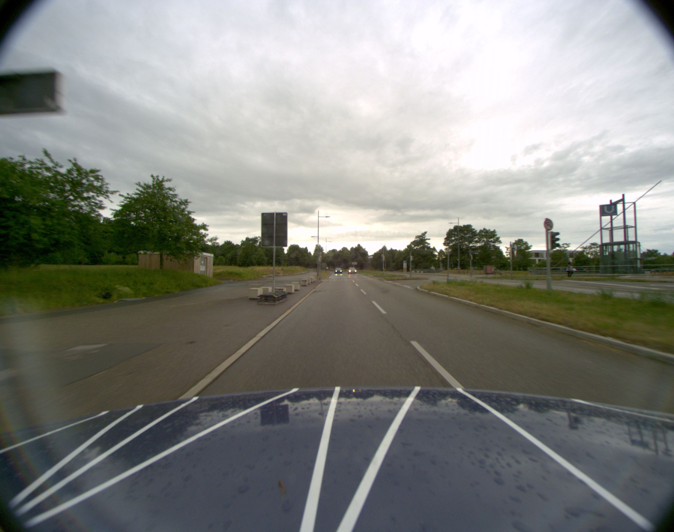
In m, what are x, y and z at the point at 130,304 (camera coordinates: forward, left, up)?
(10.39, 9.12, -1.59)

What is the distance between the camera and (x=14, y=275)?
8.89 m

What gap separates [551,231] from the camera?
449 inches

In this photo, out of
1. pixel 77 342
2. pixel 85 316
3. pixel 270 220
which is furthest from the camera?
pixel 270 220

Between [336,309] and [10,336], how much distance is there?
873cm

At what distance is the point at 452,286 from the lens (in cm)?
1564

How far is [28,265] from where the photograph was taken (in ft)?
35.8

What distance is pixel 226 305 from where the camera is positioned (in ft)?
33.4

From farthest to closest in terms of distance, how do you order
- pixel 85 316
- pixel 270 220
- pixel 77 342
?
pixel 270 220
pixel 85 316
pixel 77 342

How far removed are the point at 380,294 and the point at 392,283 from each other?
900 cm

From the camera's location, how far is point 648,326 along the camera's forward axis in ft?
17.9

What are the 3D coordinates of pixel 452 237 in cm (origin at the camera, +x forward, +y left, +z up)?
(6956, -3341, 906)

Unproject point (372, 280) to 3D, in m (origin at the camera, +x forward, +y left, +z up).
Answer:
(29.90, -4.31, -1.45)

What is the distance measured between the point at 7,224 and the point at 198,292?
25.2ft

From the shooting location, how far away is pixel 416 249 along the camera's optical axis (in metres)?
68.2

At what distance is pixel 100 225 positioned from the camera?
12408 millimetres

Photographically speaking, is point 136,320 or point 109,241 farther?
point 109,241

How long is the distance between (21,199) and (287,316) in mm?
12185

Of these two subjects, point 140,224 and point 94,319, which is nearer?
point 94,319

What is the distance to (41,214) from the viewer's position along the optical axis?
11314mm

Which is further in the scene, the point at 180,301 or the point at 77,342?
the point at 180,301

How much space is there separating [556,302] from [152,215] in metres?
22.2

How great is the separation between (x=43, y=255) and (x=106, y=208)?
3467 mm
